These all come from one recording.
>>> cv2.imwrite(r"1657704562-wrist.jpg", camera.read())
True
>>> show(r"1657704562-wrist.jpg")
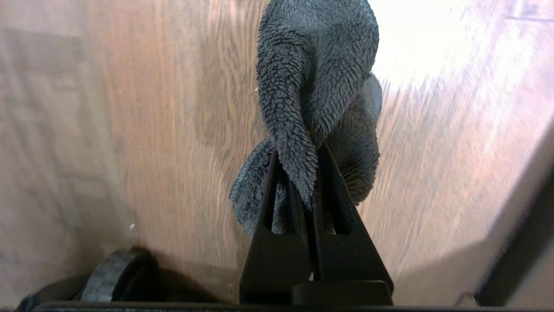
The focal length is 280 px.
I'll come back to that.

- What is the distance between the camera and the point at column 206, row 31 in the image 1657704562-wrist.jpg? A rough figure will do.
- 359 millimeters, roughly.
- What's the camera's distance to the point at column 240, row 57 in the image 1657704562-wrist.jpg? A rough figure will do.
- The depth is 367 millimeters.
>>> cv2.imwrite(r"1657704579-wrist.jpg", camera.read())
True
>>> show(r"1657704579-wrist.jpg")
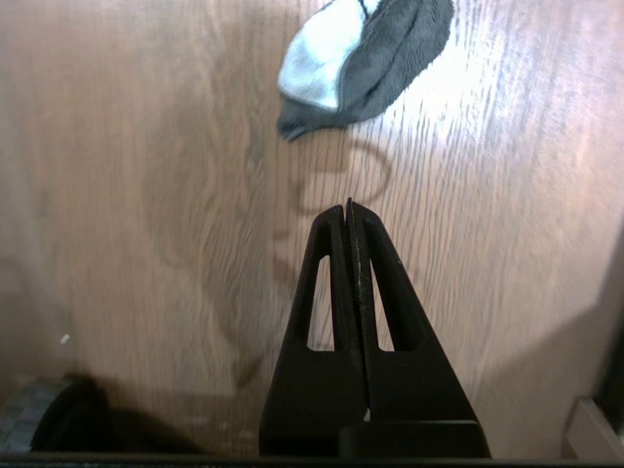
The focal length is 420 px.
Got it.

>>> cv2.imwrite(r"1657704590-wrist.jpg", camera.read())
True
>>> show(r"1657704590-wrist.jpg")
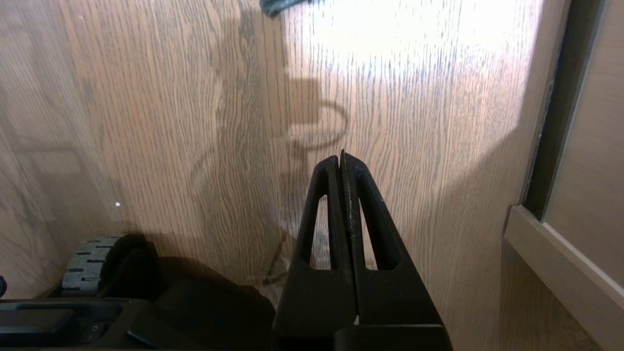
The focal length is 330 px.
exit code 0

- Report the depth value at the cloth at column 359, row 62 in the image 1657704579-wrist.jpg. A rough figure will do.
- The camera is 319 millimeters from the cloth at column 359, row 62 in the image 1657704579-wrist.jpg.
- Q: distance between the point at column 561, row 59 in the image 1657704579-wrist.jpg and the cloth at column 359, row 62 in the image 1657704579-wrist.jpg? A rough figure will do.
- I'd say 190 millimeters.
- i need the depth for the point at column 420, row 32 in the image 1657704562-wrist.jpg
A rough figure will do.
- Somewhere near 325 millimeters.
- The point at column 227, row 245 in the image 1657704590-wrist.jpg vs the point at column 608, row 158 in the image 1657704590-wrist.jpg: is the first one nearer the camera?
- No.
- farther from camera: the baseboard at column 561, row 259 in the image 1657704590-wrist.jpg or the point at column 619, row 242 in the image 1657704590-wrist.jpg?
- The baseboard at column 561, row 259 in the image 1657704590-wrist.jpg is the more distant one.
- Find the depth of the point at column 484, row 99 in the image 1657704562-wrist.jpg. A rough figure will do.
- It's 346 millimeters away.
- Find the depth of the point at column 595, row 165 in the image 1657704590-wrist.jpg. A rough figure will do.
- About 357 millimeters.
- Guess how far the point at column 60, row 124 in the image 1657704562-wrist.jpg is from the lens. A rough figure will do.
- Somewhere near 456 millimeters.
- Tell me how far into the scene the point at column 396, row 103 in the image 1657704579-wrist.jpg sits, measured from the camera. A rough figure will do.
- I'd estimate 385 millimeters.
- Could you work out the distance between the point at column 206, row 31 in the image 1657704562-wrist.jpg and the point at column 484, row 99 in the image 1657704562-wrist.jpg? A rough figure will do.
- My estimate is 365 millimeters.
